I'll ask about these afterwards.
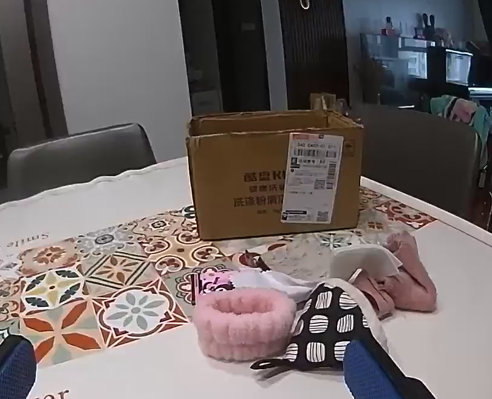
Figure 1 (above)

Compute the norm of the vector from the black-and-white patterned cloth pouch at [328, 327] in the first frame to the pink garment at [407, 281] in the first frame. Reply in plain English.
roughly 12.2 cm
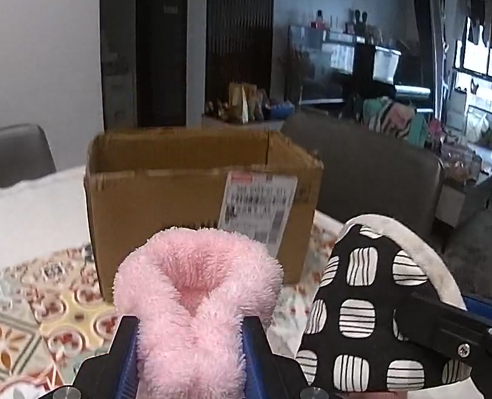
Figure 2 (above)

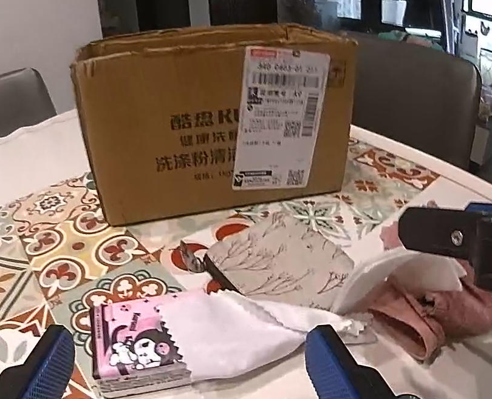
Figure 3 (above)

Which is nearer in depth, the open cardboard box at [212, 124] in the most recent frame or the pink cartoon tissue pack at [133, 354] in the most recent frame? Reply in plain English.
The pink cartoon tissue pack is closer to the camera.
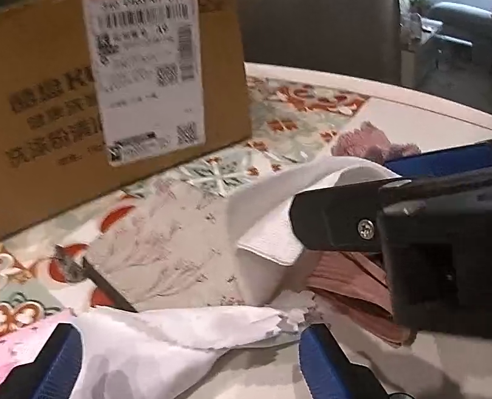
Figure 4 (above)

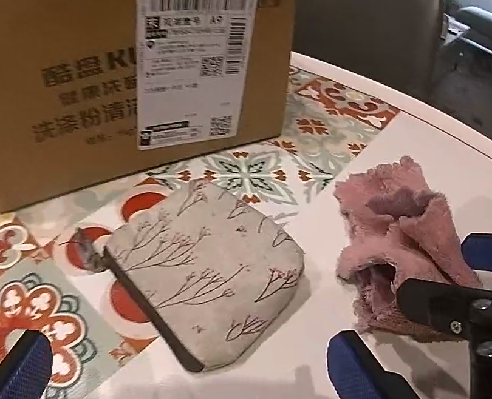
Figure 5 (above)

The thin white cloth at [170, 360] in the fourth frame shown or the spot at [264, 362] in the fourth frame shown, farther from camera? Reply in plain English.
That's the spot at [264, 362] in the fourth frame shown.
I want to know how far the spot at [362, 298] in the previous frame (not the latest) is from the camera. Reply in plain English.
It's 14.3 cm away.
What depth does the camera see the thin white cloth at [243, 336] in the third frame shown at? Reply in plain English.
Maybe 19.1 cm.
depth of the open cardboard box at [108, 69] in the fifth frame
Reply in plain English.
Roughly 19.7 cm from the viewpoint.
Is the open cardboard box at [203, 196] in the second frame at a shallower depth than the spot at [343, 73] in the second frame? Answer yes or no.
yes
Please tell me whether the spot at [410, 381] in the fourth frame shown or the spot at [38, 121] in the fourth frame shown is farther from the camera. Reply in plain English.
The spot at [38, 121] in the fourth frame shown is further away.
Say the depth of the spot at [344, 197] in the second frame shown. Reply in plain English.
It's roughly 66.9 cm from the lens.
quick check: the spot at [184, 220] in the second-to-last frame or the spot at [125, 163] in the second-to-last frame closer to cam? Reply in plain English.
I'd say the spot at [184, 220] in the second-to-last frame.
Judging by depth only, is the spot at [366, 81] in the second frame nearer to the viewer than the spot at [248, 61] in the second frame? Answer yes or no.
no
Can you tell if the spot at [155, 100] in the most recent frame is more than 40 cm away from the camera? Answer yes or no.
no
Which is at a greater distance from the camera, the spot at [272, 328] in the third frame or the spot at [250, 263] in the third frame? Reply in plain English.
I think the spot at [250, 263] in the third frame.
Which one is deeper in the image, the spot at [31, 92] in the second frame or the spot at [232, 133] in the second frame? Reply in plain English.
It's the spot at [31, 92] in the second frame.
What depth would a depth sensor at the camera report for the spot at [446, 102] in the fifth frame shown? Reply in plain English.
Somewhere near 208.3 cm.
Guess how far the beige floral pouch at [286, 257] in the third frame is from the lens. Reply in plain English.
The camera is 26.1 cm from the beige floral pouch at [286, 257] in the third frame.
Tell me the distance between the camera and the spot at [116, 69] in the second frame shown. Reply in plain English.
352.3 cm from the camera.
